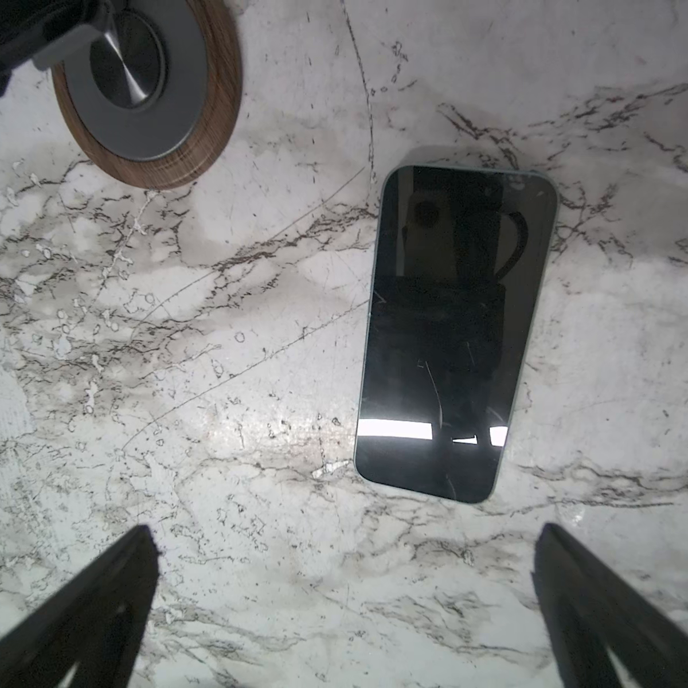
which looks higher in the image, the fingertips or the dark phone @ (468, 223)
the dark phone @ (468, 223)

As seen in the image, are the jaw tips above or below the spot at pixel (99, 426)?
below

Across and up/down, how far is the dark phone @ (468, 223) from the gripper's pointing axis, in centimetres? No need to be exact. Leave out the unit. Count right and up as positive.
[+5, +5]

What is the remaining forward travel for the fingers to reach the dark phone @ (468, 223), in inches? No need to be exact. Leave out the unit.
4

